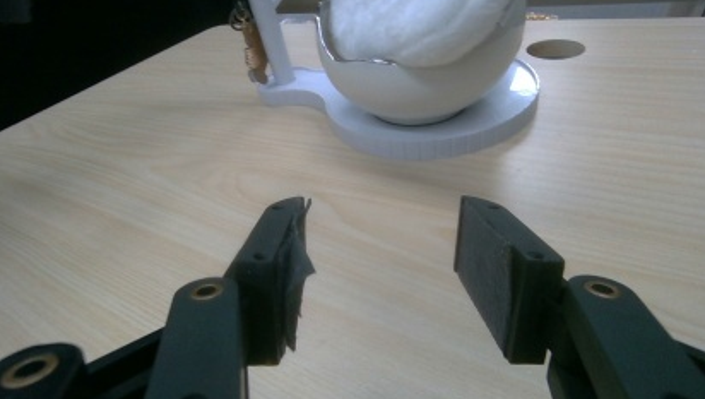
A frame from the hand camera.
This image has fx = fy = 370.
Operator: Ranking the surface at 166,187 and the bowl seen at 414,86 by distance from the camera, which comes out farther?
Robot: the surface at 166,187
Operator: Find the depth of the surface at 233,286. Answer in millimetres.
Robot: about 68 millimetres
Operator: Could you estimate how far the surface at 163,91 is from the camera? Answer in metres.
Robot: about 0.438 metres
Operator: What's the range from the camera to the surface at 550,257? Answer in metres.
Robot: about 0.071 metres
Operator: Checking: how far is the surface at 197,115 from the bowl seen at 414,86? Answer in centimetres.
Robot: about 25.0 centimetres
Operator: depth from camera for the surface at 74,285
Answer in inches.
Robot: about 8.7 inches
